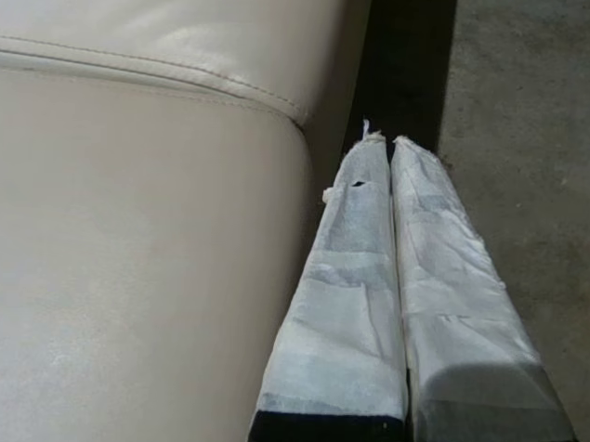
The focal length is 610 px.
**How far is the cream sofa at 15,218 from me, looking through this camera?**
Approx. 287 mm.

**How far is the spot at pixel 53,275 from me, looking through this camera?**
Approx. 276 mm.

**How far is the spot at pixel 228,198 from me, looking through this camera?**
Approx. 292 mm.

